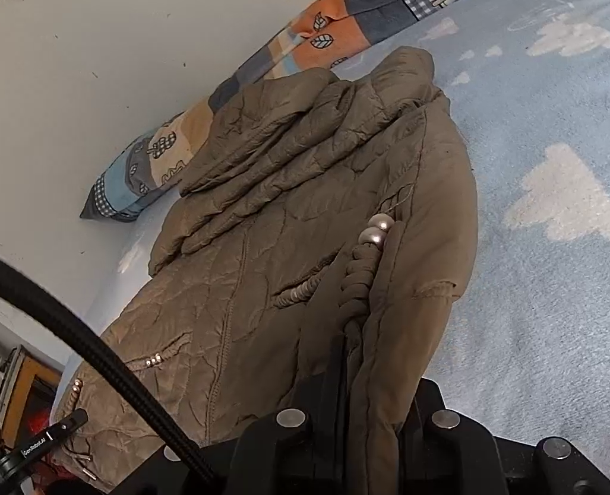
The spot at pixel 238,469 closer than the spot at pixel 115,102? True or false?

true

Work out how far the spot at pixel 410,442 is from the camera's viewpoint. (Unit: cm)

around 7.4 cm

Please tell me the depth of the spot at pixel 123,282 as seen from the camera. (Unit: cm)

around 85.2 cm

Please compare the spot at pixel 327,227 and the spot at pixel 337,478 and say which is nearer to the camera.

the spot at pixel 337,478

how far away is the spot at pixel 607,313 from the spot at pixel 115,102
(Unit: cm)

around 177.1 cm

At what distance from the camera does the spot at pixel 607,313 appear (cm)?

around 15.1 cm

